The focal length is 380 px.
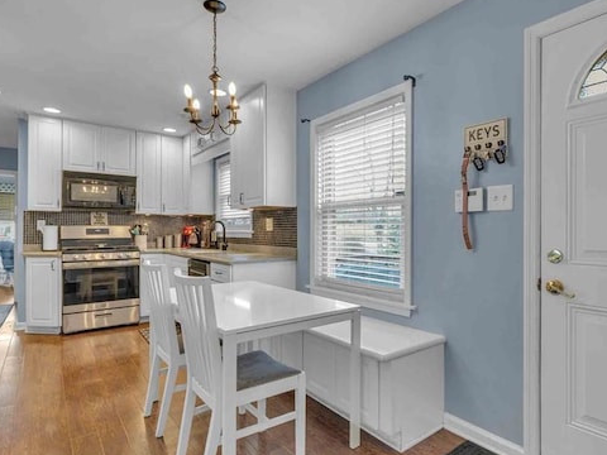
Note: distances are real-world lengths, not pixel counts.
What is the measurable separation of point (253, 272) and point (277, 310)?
5.25ft

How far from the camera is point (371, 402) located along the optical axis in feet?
6.59

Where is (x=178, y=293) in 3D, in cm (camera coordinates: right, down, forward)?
(-57, 31, 178)

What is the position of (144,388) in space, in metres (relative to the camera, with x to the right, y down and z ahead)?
(-1.15, 1.18, 2.80)

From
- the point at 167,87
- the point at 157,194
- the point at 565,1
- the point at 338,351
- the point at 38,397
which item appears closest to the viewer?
the point at 565,1

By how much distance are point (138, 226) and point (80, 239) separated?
689 millimetres

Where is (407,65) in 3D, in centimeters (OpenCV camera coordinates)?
(68, -105, 246)

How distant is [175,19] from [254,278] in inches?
79.7

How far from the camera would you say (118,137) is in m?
4.93

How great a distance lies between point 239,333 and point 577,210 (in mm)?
1551

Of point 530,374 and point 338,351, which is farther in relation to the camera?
point 338,351

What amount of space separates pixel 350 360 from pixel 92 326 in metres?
3.62

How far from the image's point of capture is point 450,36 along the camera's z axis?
2.20 meters

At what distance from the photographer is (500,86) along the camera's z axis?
1928mm

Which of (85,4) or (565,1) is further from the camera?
(85,4)

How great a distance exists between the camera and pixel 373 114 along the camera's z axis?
2.74 meters

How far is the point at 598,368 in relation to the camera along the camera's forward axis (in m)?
1.52

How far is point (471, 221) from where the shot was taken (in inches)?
79.9

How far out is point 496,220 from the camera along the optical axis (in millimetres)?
1911

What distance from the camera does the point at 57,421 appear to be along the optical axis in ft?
7.65

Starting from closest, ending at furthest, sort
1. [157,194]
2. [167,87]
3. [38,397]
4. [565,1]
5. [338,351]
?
[565,1], [338,351], [38,397], [167,87], [157,194]

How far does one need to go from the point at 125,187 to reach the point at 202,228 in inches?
44.7
